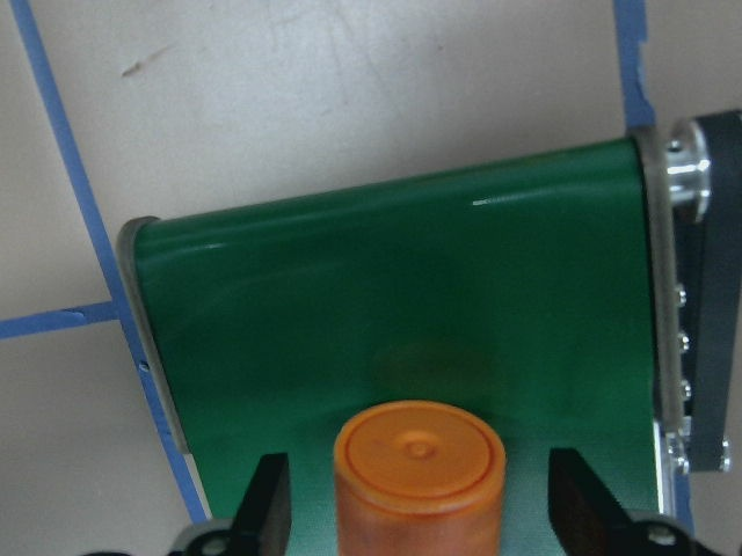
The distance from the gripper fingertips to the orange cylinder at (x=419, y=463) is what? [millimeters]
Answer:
20mm.
